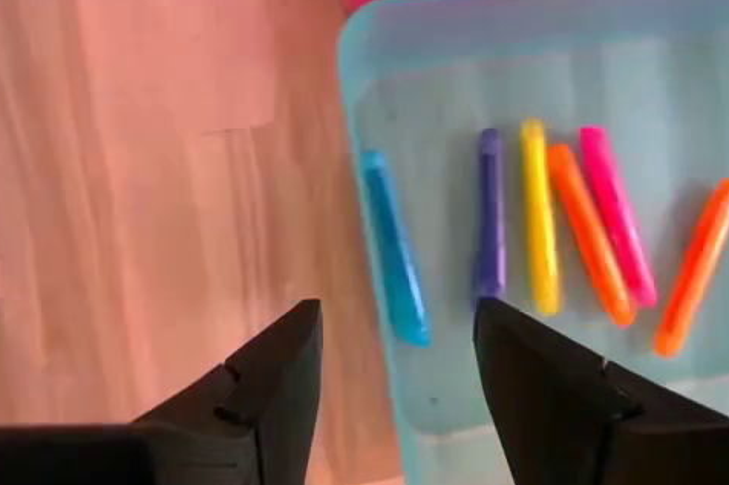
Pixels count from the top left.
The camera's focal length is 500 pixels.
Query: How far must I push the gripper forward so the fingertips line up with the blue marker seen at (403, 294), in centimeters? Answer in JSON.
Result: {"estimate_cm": 9.8}
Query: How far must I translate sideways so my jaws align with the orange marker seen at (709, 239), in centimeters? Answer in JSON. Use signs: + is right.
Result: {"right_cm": 15.1}
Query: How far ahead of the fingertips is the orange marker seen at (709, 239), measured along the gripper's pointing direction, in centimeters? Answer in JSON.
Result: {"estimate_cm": 11.6}
